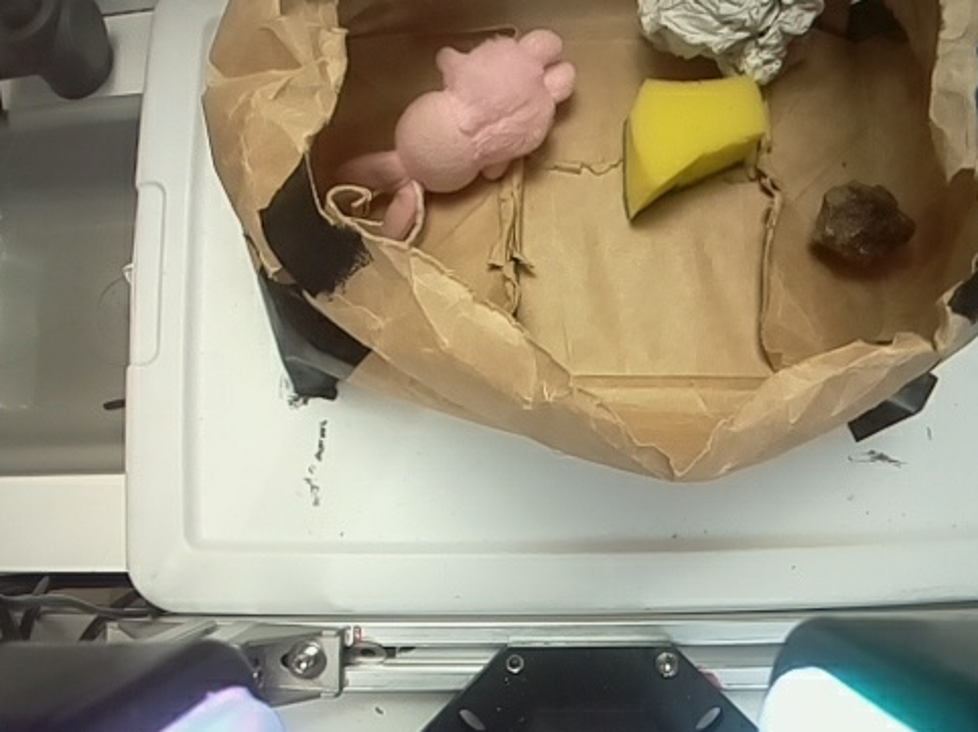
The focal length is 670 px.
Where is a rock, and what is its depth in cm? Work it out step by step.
Location: (865, 226)
Opposite edges: (818, 211), (909, 240)
Size in pixels = √((909 − 818)² + (240 − 211)²) = 96 px
True size ≈ 3.9 cm
Depth = focal length × true size / size in pixels = 670 × 3.9 / 96 = 27.2 cm
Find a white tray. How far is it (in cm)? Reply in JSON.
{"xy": [591, 520], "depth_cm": 28.2}
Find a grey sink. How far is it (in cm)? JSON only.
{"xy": [3, 295], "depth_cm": 38.9}
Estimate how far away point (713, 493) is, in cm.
28.2
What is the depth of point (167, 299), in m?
0.296
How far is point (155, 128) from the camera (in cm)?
30.5
